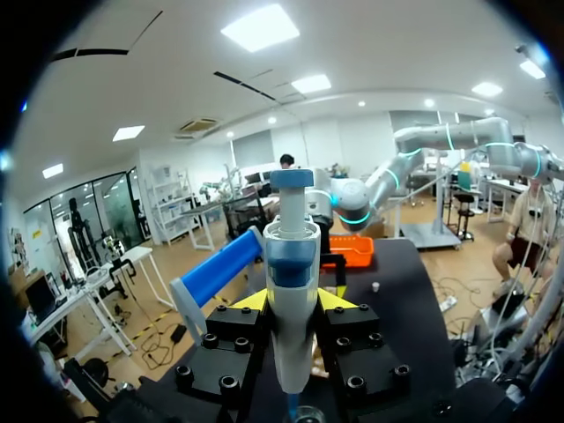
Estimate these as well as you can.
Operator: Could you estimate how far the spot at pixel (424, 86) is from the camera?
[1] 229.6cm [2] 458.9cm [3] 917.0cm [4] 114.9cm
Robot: 1
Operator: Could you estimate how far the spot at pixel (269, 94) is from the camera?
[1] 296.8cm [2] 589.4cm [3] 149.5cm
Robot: 1
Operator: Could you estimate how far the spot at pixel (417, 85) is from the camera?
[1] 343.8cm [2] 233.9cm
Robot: 2
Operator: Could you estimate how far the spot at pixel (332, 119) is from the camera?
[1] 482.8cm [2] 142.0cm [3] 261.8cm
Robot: 1
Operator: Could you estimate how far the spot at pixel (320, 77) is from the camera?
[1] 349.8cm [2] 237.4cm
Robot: 2
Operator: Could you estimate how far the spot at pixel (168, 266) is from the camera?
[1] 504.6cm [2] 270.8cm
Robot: 2
